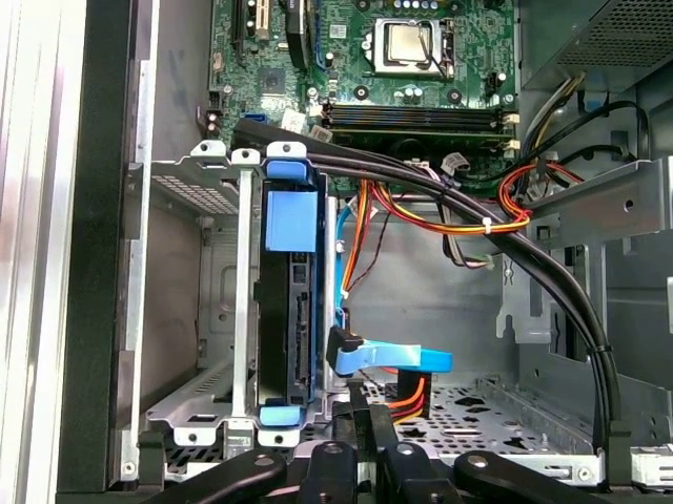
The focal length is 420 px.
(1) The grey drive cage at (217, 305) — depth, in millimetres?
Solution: 328 millimetres.
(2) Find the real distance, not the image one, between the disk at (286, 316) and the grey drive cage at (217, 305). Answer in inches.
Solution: 6.5 inches.
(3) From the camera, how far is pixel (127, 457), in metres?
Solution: 0.162 metres.
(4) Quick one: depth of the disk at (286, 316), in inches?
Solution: 7.1 inches.
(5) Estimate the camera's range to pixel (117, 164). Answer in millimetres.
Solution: 163 millimetres.
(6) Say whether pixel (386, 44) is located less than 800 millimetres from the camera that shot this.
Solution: Yes.
